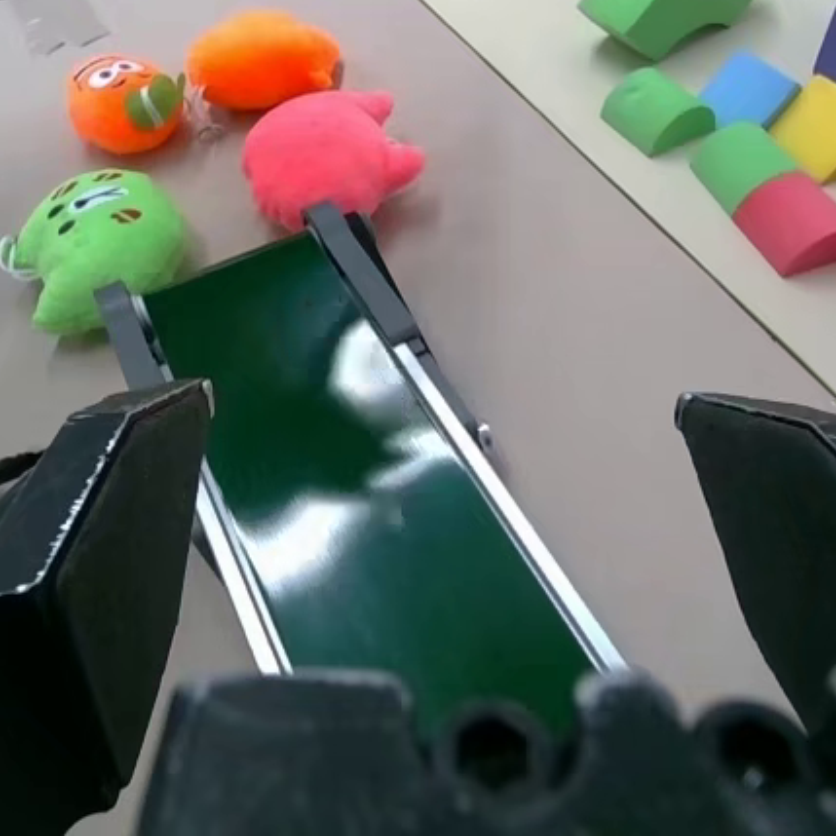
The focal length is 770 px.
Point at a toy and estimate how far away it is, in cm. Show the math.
Position in the image: (320, 149)
Edges: (255, 194), (383, 130)
Size in pixels = √((383 - 255)² + (194 - 130)²) = 143 px
Real size ≈ 8.1 cm
Distance from the camera = focal length × real size / size in pixels = 770 × 8.1 / 143 = 43.6 cm
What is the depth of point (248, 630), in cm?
23.9
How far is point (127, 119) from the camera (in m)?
0.471
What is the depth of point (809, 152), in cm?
43.5
